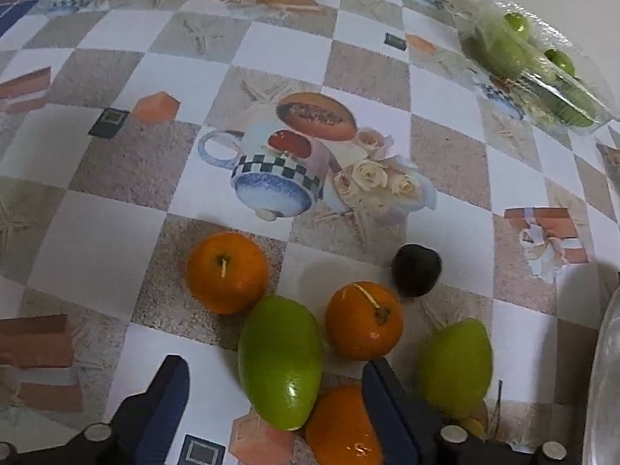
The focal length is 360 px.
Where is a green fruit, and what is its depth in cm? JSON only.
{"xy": [280, 339], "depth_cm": 13.8}
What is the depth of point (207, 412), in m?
0.155
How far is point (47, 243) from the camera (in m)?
0.171
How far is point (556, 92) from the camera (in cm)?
24.1
